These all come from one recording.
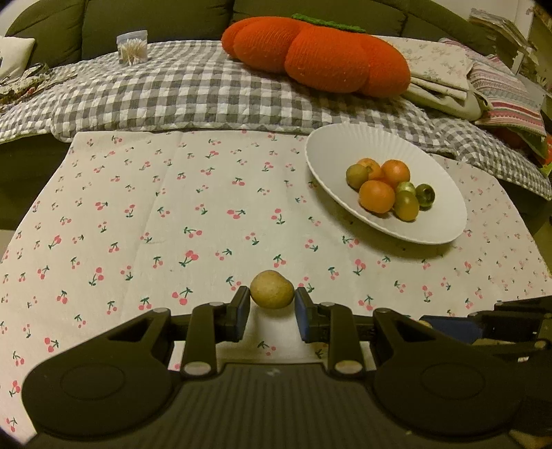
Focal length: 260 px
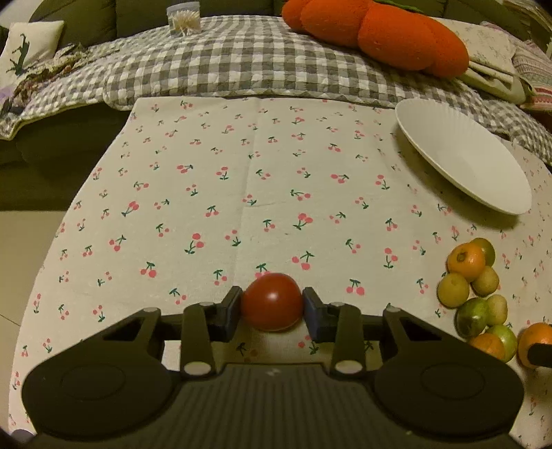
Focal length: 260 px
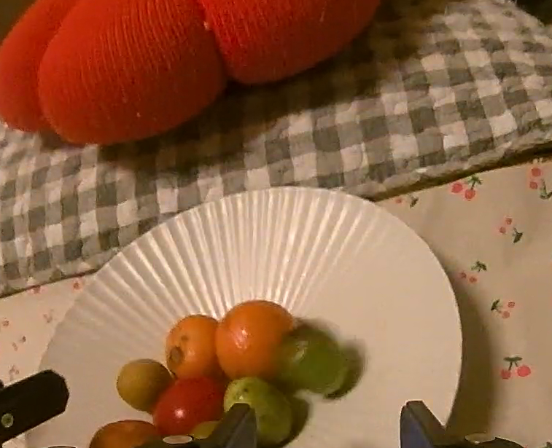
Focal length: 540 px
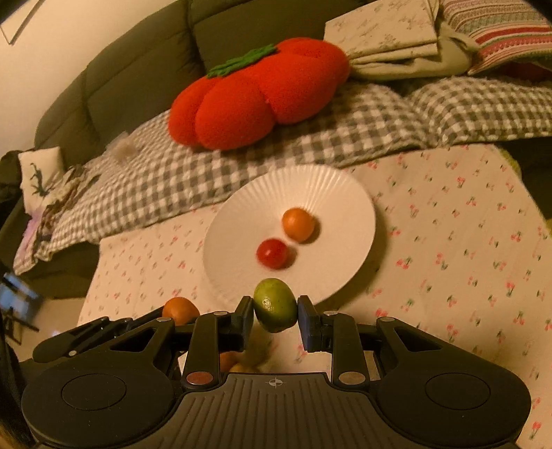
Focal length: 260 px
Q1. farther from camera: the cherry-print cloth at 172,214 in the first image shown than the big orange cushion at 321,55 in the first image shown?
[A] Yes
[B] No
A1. [B]

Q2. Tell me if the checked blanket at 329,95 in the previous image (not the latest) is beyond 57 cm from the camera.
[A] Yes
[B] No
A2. [B]

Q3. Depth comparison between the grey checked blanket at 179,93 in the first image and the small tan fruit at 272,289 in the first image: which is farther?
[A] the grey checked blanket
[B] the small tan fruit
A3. [A]

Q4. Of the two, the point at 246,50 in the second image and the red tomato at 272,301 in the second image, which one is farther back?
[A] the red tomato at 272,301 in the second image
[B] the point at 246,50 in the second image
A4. [B]

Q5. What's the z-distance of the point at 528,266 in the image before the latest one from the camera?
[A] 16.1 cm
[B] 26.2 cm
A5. [B]

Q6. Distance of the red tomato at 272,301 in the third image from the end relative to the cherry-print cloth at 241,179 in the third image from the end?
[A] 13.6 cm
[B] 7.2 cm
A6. [A]

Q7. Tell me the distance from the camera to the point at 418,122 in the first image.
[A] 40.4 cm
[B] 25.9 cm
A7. [A]

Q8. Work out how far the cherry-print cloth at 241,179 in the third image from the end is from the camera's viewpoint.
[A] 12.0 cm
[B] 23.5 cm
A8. [B]

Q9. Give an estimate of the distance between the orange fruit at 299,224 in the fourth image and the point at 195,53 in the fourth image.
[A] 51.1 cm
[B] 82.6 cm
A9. [B]

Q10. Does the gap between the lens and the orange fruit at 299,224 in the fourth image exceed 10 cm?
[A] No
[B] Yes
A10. [B]

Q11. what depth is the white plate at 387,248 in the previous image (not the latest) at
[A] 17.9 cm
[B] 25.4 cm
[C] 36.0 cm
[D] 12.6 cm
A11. [B]

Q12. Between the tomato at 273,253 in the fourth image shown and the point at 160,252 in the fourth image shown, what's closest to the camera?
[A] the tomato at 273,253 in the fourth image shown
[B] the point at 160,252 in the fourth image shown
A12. [A]

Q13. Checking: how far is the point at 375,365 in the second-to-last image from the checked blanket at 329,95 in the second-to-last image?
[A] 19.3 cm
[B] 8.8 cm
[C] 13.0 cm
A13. [A]

